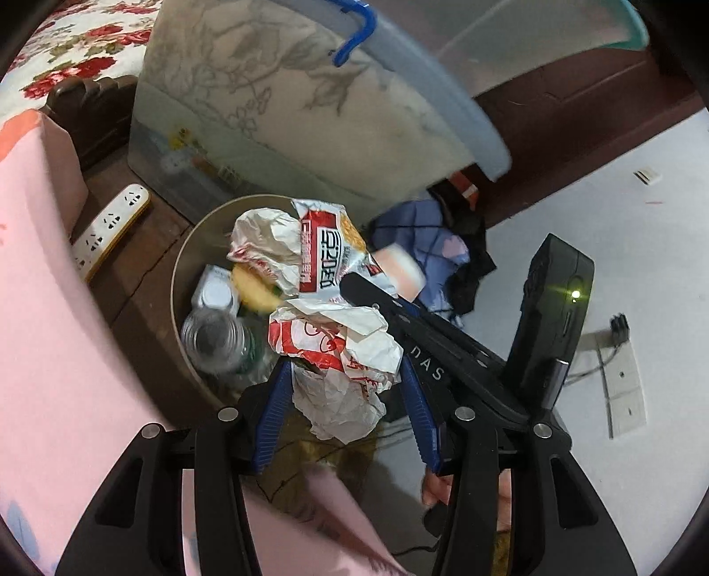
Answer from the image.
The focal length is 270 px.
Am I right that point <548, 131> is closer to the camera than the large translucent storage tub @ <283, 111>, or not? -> No.
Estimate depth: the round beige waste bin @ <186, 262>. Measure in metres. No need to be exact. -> 0.16 metres.
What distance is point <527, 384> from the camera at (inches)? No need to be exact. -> 4 inches.
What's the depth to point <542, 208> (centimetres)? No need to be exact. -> 77 centimetres.
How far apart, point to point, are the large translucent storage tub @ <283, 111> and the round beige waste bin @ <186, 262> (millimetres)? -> 163 millimetres.
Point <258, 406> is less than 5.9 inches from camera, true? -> Yes.
